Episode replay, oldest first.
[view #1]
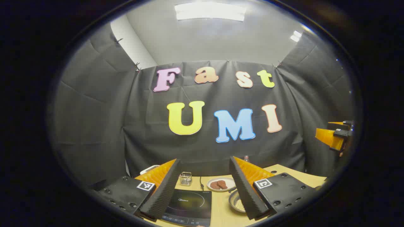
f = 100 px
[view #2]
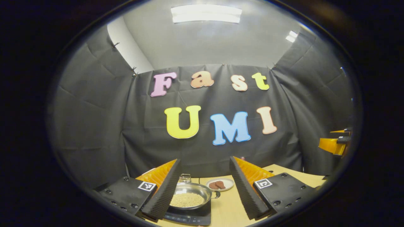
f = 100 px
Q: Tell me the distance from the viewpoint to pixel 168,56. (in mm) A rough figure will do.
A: 2296
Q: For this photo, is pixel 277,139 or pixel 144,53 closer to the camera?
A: pixel 277,139
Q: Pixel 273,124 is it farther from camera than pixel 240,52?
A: no
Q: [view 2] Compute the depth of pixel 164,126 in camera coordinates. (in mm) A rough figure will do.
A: 897
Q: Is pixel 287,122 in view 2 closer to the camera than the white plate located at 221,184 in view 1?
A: no
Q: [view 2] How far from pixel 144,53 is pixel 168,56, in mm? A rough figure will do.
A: 750
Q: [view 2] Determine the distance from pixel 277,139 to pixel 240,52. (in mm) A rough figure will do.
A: 2585
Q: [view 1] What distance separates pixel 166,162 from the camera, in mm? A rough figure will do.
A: 787
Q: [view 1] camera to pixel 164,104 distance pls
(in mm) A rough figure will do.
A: 942
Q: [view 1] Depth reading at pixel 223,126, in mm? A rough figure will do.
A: 861
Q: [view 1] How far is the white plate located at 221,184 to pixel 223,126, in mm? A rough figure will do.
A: 545
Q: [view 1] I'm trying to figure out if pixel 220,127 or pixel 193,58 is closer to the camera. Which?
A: pixel 220,127
